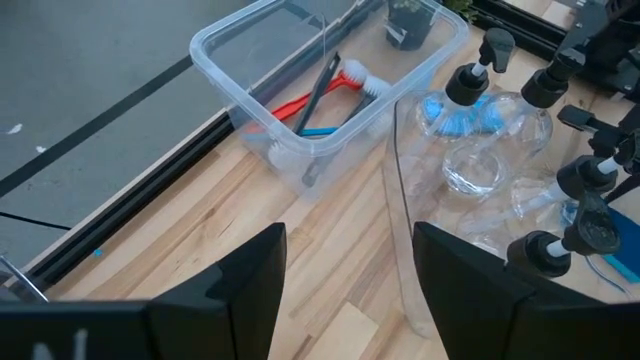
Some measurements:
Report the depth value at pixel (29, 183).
129.3 cm.
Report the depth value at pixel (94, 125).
145.2 cm.
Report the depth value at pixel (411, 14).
39.0 cm.
